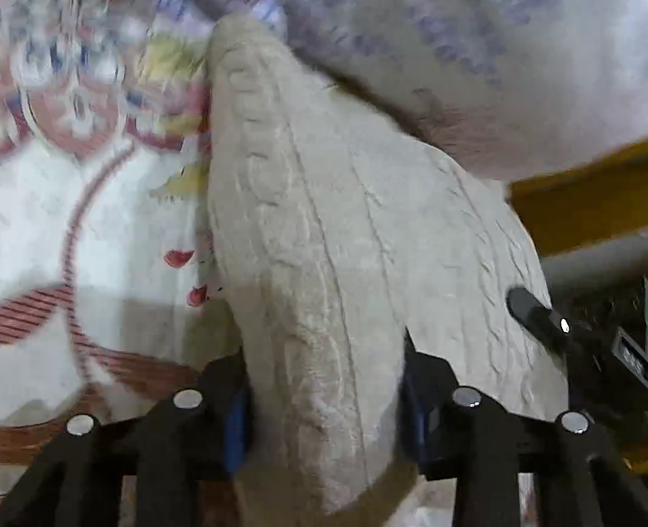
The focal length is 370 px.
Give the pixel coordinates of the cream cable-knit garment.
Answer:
(331, 230)

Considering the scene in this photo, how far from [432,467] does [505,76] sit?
0.251 metres

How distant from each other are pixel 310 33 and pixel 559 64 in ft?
0.590

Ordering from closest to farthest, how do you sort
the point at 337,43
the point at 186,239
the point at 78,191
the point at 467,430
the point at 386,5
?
1. the point at 467,430
2. the point at 78,191
3. the point at 186,239
4. the point at 386,5
5. the point at 337,43

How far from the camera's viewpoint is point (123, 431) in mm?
73

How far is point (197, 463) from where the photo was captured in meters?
0.069

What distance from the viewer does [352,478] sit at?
0.270ft

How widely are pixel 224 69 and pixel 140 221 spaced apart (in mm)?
68

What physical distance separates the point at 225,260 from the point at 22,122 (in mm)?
83

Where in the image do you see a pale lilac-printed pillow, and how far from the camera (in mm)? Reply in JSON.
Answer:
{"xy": [482, 12], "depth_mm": 172}

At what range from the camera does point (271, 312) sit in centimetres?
9.4

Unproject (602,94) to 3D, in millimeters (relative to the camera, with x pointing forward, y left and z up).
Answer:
(225, -237, 139)

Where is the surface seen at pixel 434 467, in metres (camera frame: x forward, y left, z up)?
(0.072, -0.024, -0.046)

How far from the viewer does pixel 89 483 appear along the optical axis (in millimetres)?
54

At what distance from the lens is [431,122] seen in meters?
0.283

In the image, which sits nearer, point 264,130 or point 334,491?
point 334,491

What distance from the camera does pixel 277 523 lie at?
85mm

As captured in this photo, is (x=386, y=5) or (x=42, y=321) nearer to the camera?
(x=42, y=321)

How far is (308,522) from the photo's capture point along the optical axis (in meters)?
0.080
